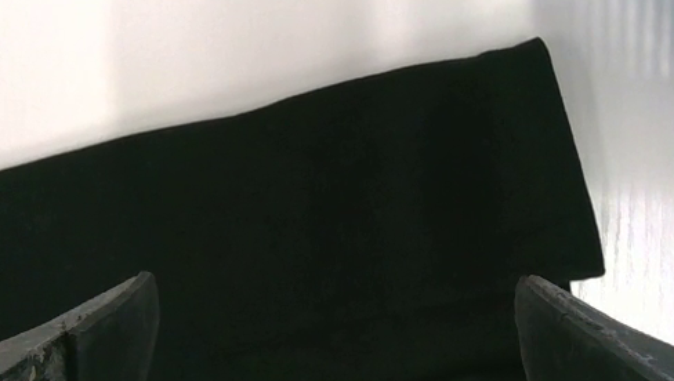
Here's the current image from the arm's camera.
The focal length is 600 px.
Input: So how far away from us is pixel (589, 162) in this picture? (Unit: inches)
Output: 9.3in
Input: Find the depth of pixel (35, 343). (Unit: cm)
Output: 9.8cm
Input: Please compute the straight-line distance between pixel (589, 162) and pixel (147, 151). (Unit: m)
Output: 0.189m
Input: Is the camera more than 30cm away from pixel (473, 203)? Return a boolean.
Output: false
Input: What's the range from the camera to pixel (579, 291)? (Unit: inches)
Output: 9.3in
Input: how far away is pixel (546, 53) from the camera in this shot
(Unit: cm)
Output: 23.8cm
